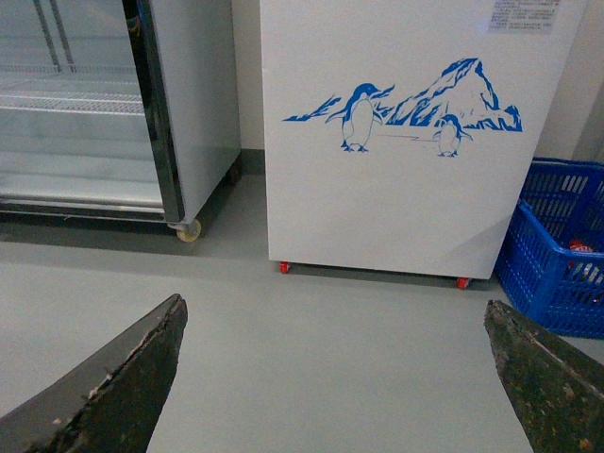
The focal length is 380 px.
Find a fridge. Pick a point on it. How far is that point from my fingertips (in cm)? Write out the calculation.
Where the fingertips would meet: pixel (334, 311), depth ≈ 10.2 cm
Fridge: pixel (406, 106), depth ≈ 67.9 cm
Ahead = object depth − fingertip depth = 67.9 − 10.2 = 57.7 cm
Right of the fingertips ≈ 18.0 cm
Down from the fingertips ≈ -24.9 cm
Distance = √(ahead² + right² + down²) = √(57.7² + 18.0² + (-24.9)²) = 65.4 cm
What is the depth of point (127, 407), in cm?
7.3
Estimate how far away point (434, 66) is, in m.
0.64
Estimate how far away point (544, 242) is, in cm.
72.9
